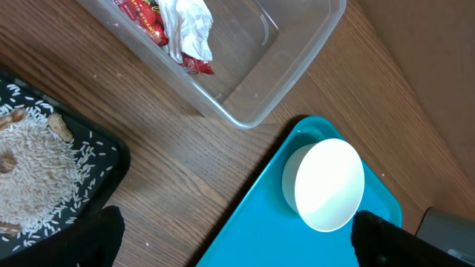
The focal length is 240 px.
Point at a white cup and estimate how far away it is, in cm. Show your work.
Pixel: (323, 173)
Opposite edges: (294, 211), (357, 154)
Size in pixels = √((357 − 294)² + (211 − 154)²) = 85 px
True size ≈ 11.4 cm
Distance = focal length × true size / size in pixels = 240 × 11.4 / 85 = 32.2 cm
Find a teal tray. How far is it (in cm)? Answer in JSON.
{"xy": [264, 238], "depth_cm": 32.4}
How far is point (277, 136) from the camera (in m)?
0.33
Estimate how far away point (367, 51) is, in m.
0.40
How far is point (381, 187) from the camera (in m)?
0.41
